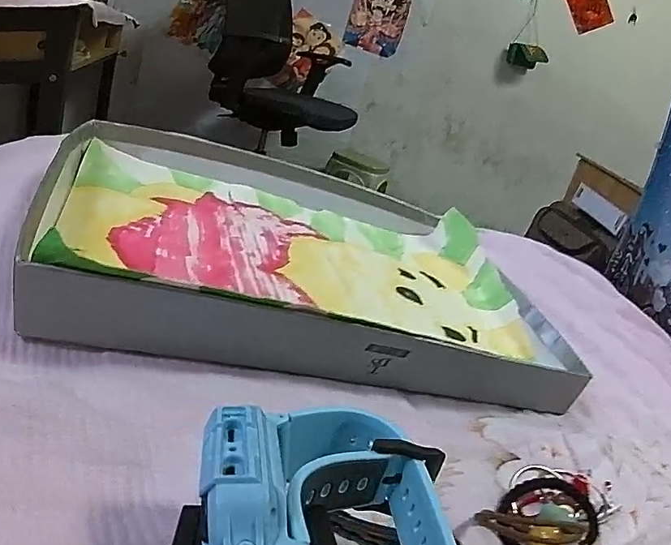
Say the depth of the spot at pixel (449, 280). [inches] 17 in.
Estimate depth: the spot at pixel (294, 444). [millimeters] 131 mm.
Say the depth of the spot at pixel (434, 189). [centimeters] 256 cm.
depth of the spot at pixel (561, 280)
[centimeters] 64 cm.
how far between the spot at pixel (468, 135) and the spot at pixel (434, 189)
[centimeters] 34 cm.
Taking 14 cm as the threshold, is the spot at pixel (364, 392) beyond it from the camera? Yep.
